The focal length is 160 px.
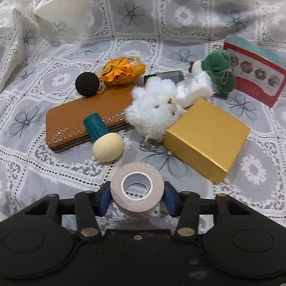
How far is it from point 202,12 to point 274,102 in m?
0.246

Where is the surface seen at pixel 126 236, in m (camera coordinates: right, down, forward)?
(-0.006, 0.035, 0.054)

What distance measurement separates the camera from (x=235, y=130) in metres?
0.182

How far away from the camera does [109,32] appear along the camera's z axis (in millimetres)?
359

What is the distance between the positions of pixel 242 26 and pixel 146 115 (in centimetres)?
33.2

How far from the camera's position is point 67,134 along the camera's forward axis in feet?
0.650

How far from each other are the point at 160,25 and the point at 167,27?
0.054ft

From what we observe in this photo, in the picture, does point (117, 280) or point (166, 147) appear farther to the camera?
point (166, 147)

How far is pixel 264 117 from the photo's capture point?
9.46 inches

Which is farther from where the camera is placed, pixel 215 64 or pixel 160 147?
pixel 215 64

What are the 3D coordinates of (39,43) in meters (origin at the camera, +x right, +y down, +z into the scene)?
(-0.313, -0.304, 0.360)

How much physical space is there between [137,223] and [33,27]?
55.4 cm

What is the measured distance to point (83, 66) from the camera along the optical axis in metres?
0.325

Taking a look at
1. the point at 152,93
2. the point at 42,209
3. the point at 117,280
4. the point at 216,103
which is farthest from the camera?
the point at 216,103

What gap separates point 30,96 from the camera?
0.271 metres

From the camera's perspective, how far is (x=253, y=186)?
168mm

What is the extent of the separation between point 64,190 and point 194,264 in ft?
0.543

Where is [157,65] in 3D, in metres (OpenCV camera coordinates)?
(0.031, -0.164, 0.322)

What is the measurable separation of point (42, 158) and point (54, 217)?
0.534 feet

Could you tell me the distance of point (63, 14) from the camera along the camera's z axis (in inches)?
12.10

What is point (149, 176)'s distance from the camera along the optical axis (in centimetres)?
12.6

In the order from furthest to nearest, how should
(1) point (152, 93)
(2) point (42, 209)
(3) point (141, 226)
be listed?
(1) point (152, 93) > (3) point (141, 226) > (2) point (42, 209)

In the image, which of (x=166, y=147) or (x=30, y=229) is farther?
(x=166, y=147)
